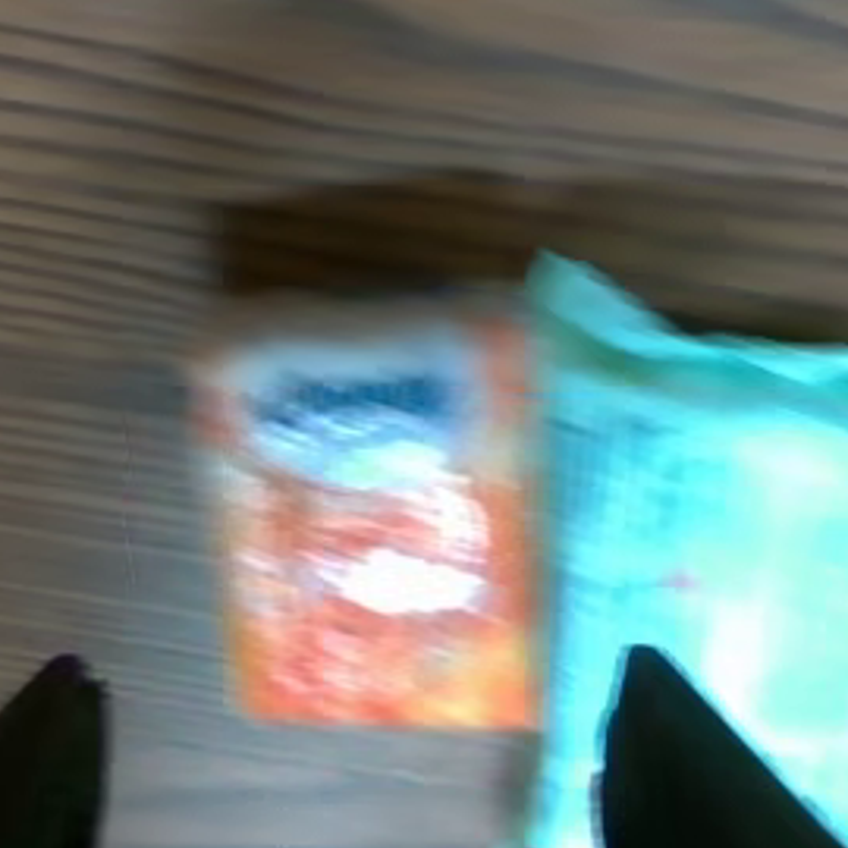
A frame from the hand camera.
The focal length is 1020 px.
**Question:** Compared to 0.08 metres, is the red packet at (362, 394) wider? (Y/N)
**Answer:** N

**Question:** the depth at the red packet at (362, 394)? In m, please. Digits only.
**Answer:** 0.151

